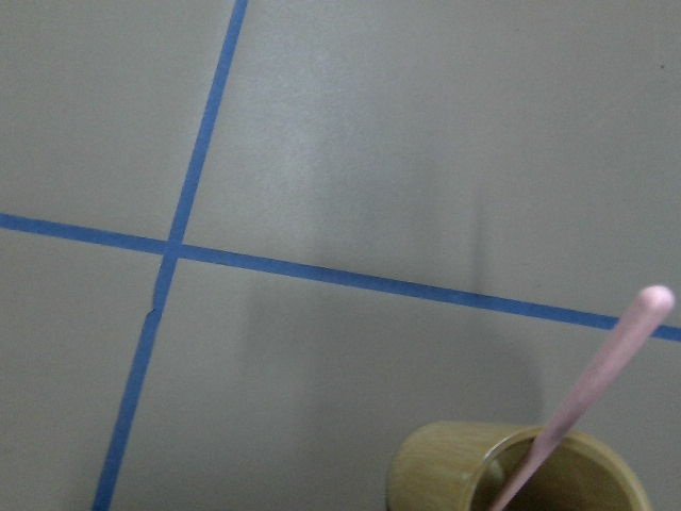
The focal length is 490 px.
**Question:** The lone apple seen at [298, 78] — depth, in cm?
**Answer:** No lone apple in view

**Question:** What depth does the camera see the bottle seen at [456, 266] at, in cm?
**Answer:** Not in frame

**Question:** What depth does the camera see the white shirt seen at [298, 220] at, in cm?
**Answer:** Not visible

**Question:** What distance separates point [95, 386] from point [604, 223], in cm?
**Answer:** 37.9cm

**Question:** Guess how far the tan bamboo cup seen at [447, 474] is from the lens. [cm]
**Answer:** 21.1cm

